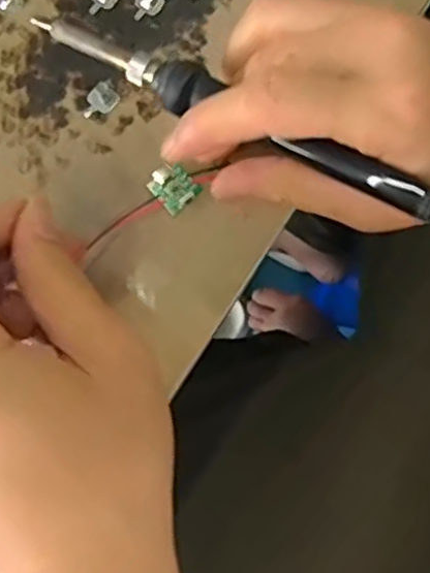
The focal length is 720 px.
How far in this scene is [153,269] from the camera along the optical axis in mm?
313

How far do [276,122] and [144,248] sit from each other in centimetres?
9.8

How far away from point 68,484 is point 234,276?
0.405 feet

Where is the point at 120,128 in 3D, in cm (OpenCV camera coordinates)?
(-4.3, -7.2, 32.0)

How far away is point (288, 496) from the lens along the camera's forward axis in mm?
423

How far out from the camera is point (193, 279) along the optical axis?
313 mm

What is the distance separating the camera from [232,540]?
42.1cm

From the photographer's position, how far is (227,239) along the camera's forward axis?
313mm

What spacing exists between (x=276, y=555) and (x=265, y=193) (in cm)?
21.9

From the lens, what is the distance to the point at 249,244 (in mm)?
313

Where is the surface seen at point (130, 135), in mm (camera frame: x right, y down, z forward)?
(-38, -69, 319)

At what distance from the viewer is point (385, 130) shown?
23.7 cm

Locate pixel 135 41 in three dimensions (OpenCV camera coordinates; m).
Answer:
(-0.037, -0.114, 0.322)

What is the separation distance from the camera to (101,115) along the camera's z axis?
0.32m

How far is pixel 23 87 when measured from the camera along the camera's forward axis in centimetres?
32.4
